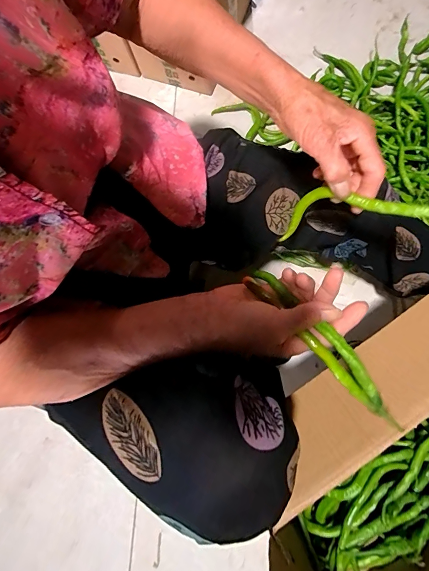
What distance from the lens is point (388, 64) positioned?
773 mm

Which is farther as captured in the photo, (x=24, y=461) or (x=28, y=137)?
(x=24, y=461)

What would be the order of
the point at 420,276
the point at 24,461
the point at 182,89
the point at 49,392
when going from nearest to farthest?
the point at 49,392, the point at 420,276, the point at 24,461, the point at 182,89

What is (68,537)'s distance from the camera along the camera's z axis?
742 mm

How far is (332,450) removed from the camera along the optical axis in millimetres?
384

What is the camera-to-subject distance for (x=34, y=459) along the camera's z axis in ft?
2.42

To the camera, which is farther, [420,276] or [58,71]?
[420,276]

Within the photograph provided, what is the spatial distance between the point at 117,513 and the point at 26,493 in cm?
17.9

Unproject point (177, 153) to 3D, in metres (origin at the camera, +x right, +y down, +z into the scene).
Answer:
(-0.049, -0.179, 0.443)

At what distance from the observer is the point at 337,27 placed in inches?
32.86

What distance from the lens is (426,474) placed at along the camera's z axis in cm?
52.6

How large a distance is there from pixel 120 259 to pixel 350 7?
0.99 meters

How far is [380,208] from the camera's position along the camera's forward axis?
302 mm

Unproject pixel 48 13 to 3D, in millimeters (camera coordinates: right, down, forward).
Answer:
(-118, -195, 229)

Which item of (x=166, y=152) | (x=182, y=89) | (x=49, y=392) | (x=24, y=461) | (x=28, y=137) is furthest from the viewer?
(x=182, y=89)

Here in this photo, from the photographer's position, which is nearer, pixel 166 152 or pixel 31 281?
pixel 31 281

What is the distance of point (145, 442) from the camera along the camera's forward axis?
0.29m

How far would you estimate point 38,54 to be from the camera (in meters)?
0.23

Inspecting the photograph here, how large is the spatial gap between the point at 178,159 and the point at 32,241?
227 mm

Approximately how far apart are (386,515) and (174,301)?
1.384 feet

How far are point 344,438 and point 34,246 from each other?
0.36 meters

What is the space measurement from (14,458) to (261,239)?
2.034 ft

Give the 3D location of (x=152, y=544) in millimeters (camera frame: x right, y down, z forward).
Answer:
(-101, 437, 702)
